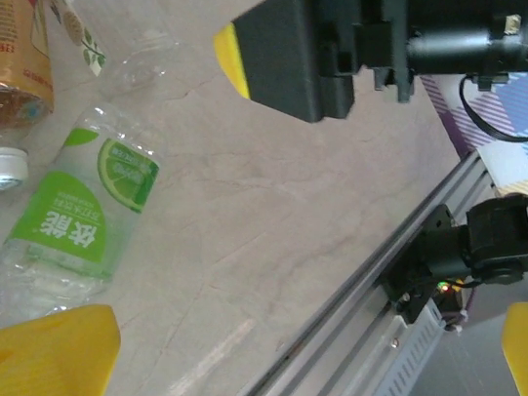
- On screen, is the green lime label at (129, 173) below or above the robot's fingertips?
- above
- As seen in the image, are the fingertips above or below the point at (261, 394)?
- above
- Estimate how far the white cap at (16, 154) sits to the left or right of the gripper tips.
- left 0.162 metres
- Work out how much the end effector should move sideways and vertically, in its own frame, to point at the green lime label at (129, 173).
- left 0.109 metres, down 0.026 metres
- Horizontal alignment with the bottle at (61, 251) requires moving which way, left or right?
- left
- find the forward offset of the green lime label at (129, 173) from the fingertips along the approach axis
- 0.143 metres
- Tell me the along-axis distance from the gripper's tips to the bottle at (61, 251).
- 0.095 metres
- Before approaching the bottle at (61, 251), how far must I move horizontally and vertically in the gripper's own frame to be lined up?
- left 0.129 metres, down 0.049 metres
